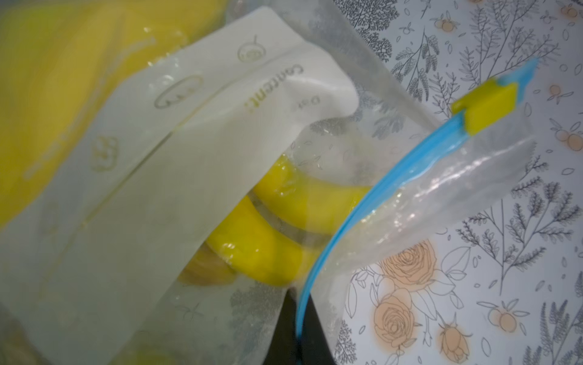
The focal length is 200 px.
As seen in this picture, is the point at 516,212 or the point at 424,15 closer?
the point at 516,212

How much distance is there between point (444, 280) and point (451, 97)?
0.134m

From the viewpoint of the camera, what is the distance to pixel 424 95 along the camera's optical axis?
17.0cm

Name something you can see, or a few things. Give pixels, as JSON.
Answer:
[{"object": "label", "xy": [220, 132]}, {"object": "blue zip strip", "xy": [353, 216]}]

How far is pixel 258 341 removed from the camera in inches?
5.49

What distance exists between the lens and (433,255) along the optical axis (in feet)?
0.478

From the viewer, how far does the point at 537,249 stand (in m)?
0.144

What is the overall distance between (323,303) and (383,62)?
188 mm

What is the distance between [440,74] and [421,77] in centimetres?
1.6

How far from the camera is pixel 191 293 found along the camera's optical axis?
0.147 m

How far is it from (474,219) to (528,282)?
4.9 centimetres

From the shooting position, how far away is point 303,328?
70 millimetres

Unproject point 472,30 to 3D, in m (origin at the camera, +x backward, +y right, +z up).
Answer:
(-0.180, 0.157, 0.124)

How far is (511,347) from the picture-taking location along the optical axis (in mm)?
133

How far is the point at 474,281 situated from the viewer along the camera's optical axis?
0.141 m

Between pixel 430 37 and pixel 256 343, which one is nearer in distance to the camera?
pixel 256 343

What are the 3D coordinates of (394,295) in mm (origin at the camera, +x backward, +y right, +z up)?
(-142, 69, -74)
